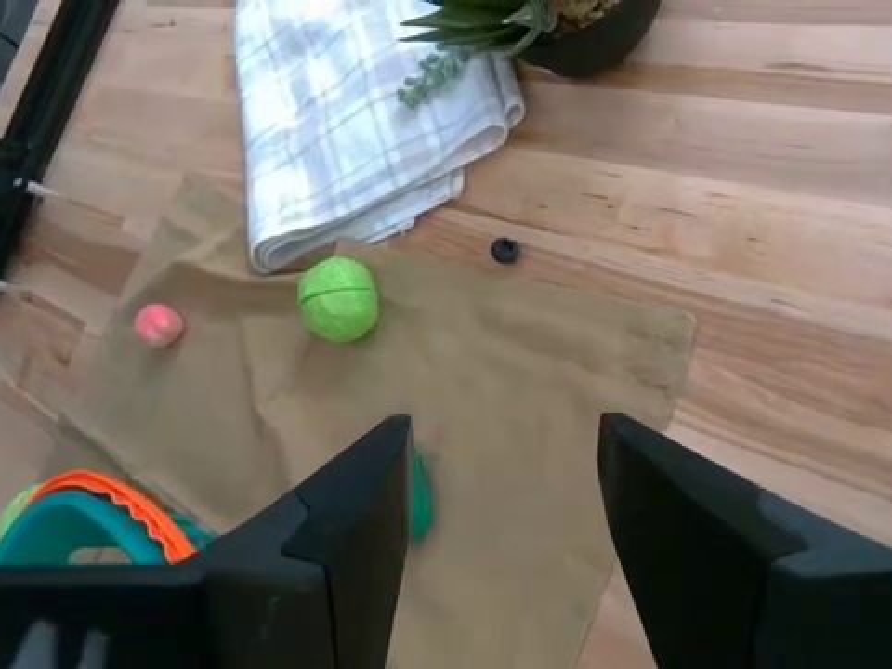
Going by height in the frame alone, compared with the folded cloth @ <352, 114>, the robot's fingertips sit lower.
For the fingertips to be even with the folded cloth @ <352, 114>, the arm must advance 33.4 centimetres.
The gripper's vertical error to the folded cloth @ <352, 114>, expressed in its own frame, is 5.2 centimetres up.
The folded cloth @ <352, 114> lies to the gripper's left.
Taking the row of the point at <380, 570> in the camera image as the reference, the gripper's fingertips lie above it.
